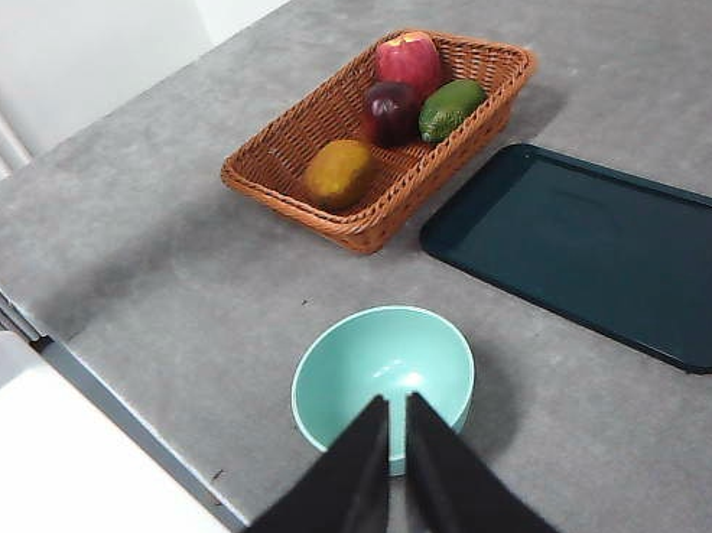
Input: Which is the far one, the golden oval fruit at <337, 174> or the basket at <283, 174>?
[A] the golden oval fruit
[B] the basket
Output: [B] the basket
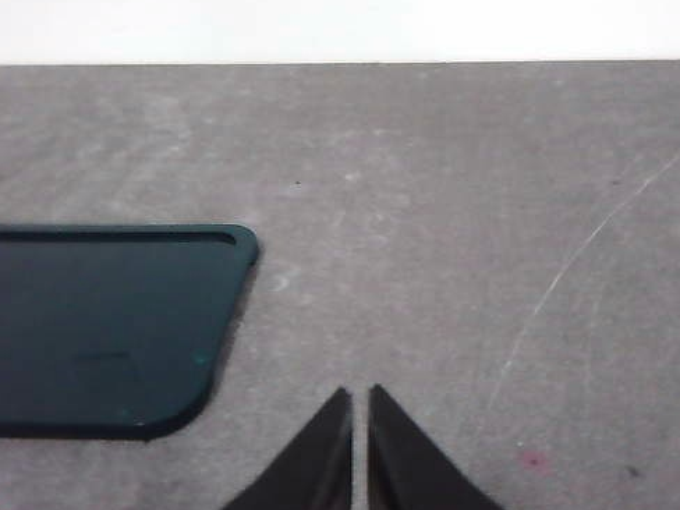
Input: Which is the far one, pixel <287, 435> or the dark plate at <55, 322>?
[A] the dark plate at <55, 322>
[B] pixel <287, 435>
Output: [A] the dark plate at <55, 322>
